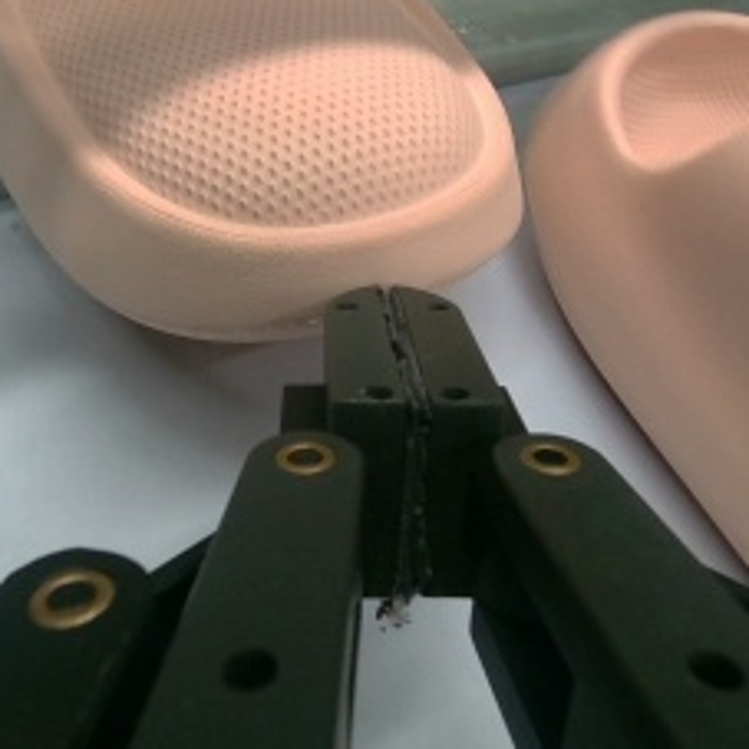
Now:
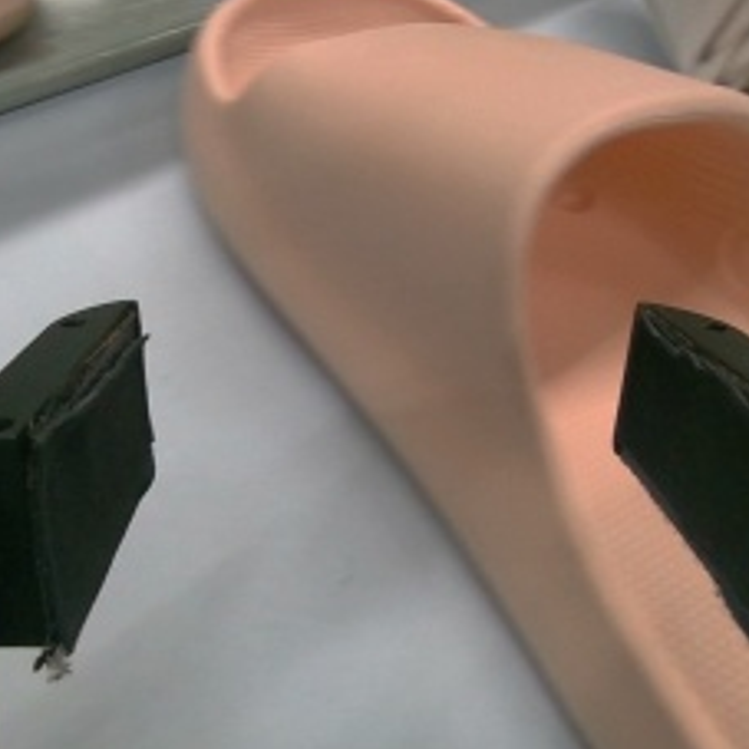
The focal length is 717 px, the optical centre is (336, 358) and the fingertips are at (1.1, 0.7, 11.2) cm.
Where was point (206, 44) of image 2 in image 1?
[601, 98]
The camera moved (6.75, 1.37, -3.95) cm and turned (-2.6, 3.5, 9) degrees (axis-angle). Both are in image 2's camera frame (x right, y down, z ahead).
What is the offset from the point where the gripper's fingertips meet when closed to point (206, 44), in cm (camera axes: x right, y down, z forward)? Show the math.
In image 1: (601, 98)
Lens distortion: small
With the camera's turn undone = (601, 98) rotated by (2.6, -3.5, -9) degrees = (511, 31)
Parallax in x = 511 − 206 = 305 px
Pixels from centre = 511 − 336 = 175 px
Depth = (focal length × move right − pixels from centre × move ahead) / parallax = (717 × 6.75 − 175 × (-3.95)) / 305 = (4839.75 − (-691.25)) / 305 = 5531 / 305 = 18.1 cm
Right of the camera = (x − centre x) × depth / focal length = (206 − 336) × 18.1 / 717 = -3.3 cm
Down from the camera = (y − centre y) × depth / focal length = (44 − 358) × 18.1 / 717 = -7.9 cm
Offset = (right, down, depth) − fingertips = (-3.3, -7.9, 18.1) − (1.1, 0.7, 11.2) = (-4.4, -8.6, 6.9) cm
If I closed now, would that point be between the fingertips? no
